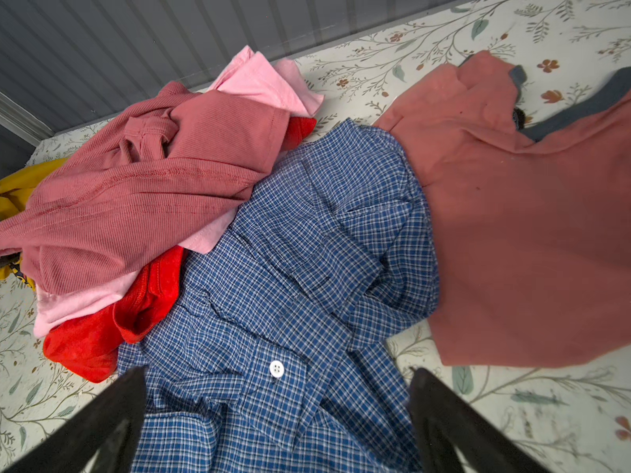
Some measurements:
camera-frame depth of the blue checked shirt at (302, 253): 0.259 meters
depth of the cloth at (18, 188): 0.360 meters
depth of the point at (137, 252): 0.223 meters
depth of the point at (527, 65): 0.308 meters
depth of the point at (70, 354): 0.229 meters
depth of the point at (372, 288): 0.231 meters
